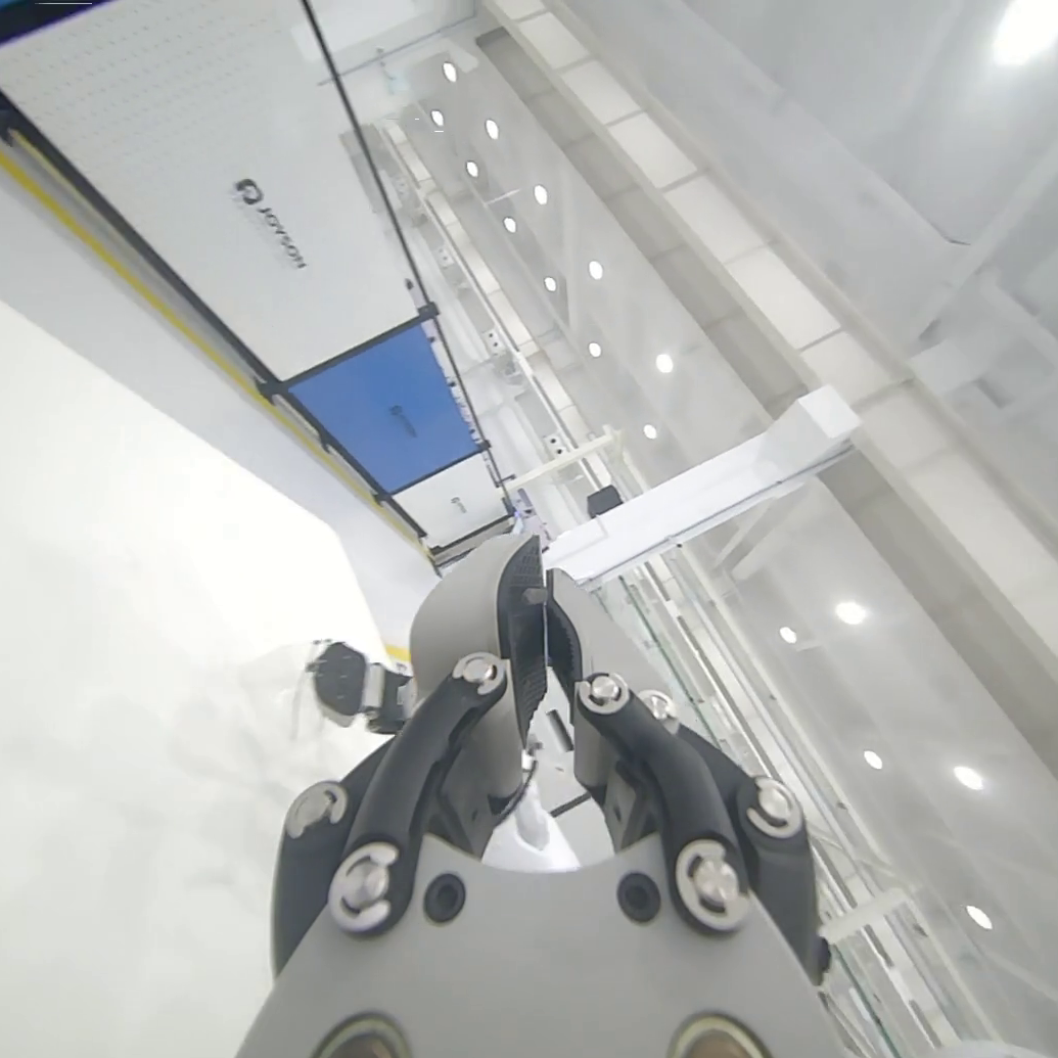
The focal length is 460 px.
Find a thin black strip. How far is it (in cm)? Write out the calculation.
Location: (424, 313)
Edge pixels: (289, 388), (435, 308)
Span in pixels = √((435 − 289)² + (388 − 308)²) = 166 px
True span ≈ 85.0 cm
Distance = focal length × true span ÷ span in pixels = 460 × 85.0 ÷ 166 = 235.5 cm
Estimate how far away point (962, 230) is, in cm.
223.5
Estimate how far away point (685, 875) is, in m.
0.065
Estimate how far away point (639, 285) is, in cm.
448.9
